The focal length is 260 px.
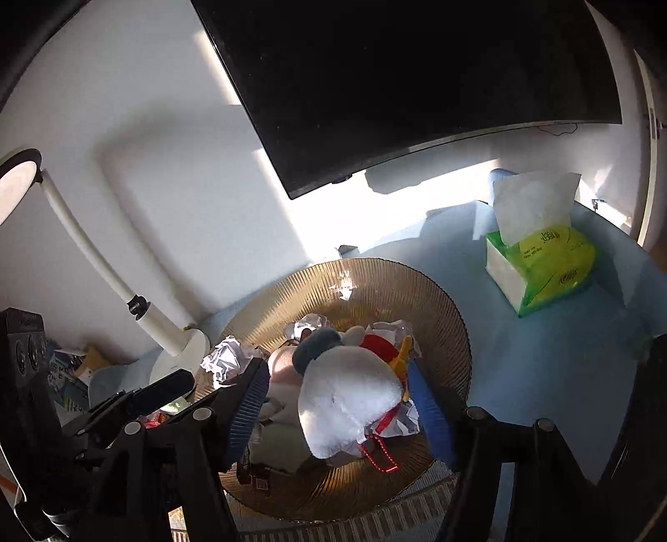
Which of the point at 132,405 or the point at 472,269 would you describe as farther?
the point at 472,269

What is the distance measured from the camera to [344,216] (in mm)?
405

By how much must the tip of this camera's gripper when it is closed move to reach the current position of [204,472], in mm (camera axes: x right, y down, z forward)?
(-36, 10, -80)

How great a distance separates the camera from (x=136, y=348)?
1.478 ft

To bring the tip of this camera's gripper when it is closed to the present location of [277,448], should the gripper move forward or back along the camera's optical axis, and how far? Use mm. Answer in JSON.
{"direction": "forward", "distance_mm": 54}

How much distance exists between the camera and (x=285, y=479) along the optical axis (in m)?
0.169

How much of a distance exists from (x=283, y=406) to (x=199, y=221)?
1.008ft

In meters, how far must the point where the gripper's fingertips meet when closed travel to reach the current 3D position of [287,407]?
0.098

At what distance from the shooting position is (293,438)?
0.189 m

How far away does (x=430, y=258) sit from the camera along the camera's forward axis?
358 mm

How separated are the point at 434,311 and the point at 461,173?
328 millimetres

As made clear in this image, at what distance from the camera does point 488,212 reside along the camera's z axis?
0.384m

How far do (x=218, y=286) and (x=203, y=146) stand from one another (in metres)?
0.241

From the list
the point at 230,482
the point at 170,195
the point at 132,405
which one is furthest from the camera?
the point at 170,195

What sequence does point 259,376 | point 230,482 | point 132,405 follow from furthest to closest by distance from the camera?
point 230,482, point 132,405, point 259,376

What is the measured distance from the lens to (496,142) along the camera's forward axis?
363mm

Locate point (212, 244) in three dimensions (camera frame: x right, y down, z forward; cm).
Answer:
(-20.0, -8.3, 37.6)

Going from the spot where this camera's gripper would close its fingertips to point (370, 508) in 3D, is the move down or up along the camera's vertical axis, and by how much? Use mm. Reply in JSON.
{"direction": "down", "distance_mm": 89}

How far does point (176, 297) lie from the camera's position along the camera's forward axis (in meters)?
0.412

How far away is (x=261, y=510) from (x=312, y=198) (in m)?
0.389

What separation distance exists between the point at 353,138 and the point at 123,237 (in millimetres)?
393

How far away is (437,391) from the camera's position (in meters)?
0.082

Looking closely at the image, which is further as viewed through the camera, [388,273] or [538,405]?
[388,273]

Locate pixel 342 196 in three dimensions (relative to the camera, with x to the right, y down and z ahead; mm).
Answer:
(9, -155, 383)

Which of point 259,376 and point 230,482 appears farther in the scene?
point 230,482

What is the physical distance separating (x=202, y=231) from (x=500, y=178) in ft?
1.610

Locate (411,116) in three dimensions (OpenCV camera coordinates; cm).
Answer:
(8.4, -20.1, 22.9)
